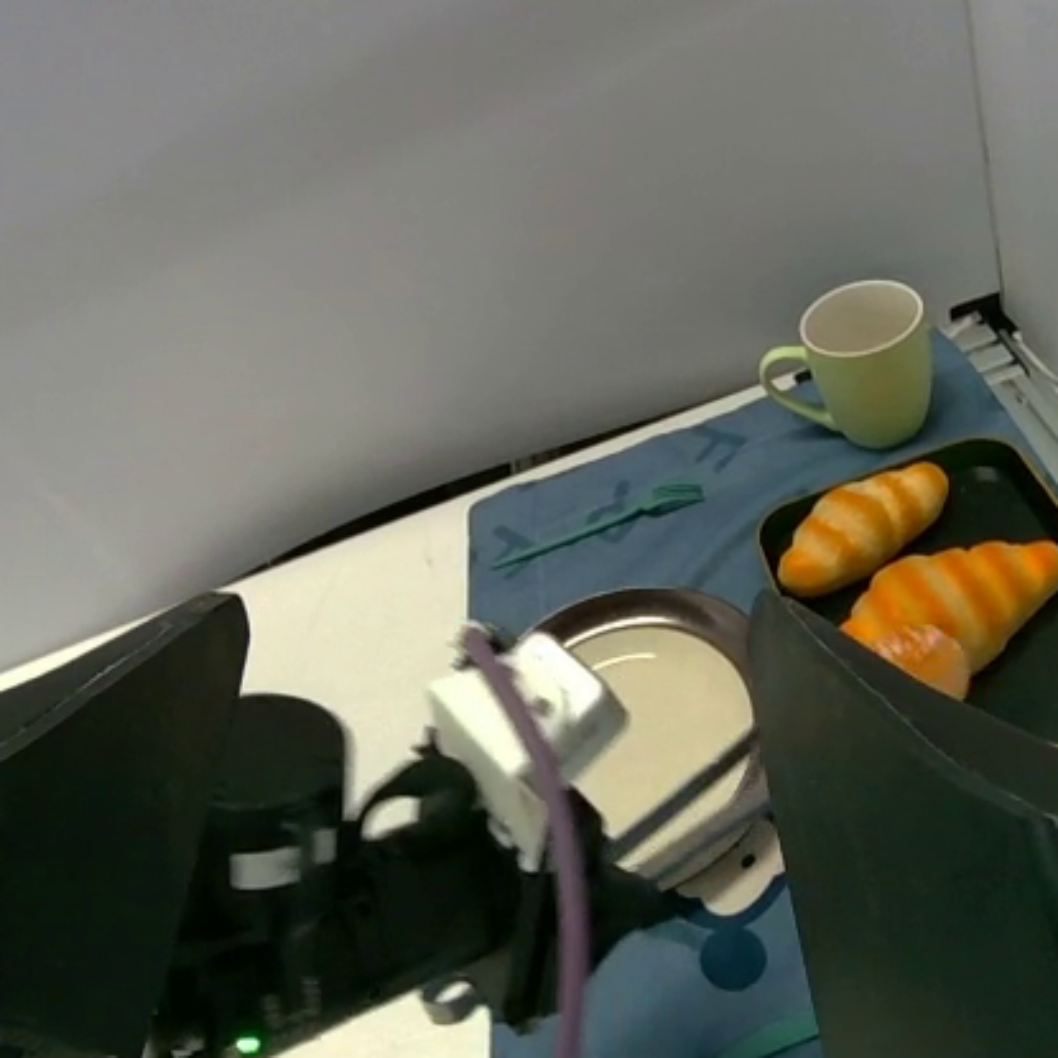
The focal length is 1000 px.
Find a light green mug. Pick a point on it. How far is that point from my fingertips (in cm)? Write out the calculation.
Where the fingertips would meet: pixel (493, 621), depth: about 14.9 cm
Light green mug: pixel (860, 363), depth: about 67.0 cm
Ahead = object depth - fingertip depth = 67.0 - 14.9 = 52.1 cm
Right of the fingertips: about 22.4 cm
Down from the fingertips: about -11.5 cm
Straight-line distance = sqrt(ahead^2 + right^2 + down^2) = sqrt(52.1^2 + 22.4^2 + (-11.5)^2) = 57.9 cm
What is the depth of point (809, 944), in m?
0.120
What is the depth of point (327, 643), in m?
0.825
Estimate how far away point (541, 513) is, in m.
0.828
